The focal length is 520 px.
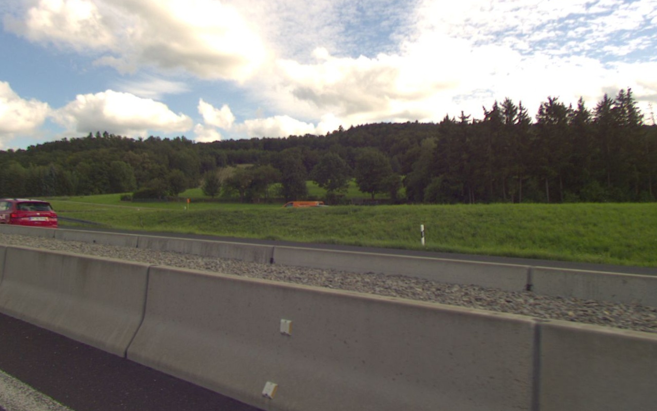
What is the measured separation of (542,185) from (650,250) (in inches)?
2432

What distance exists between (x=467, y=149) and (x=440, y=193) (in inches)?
283

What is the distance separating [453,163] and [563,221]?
53.2 m

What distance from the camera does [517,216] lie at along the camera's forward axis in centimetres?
2519

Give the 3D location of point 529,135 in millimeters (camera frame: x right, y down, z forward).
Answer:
(28419, -9754, 74525)

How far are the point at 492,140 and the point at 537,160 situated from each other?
7.47m

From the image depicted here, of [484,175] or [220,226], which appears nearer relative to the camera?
[220,226]

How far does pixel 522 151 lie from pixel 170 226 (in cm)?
5417

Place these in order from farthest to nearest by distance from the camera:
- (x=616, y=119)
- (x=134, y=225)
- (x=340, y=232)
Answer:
(x=616, y=119) > (x=134, y=225) > (x=340, y=232)

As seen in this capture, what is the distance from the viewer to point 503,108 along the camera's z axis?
76.9 meters

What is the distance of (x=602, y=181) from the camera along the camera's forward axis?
76752mm

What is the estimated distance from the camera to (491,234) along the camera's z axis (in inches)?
914

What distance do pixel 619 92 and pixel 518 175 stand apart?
1795cm

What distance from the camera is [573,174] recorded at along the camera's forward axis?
74.9 metres

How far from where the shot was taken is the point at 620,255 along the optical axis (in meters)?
18.8

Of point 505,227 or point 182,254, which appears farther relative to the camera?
point 505,227

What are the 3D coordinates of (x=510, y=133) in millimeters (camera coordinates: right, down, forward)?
(25845, -9906, 74757)

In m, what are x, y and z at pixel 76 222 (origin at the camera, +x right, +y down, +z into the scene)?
(-8.43, 0.55, 16.93)

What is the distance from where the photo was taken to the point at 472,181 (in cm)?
7644

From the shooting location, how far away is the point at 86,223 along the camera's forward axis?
674 inches

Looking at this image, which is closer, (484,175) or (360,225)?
(360,225)

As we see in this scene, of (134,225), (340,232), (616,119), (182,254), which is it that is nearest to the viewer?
(182,254)

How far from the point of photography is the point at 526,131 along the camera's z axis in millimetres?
76314
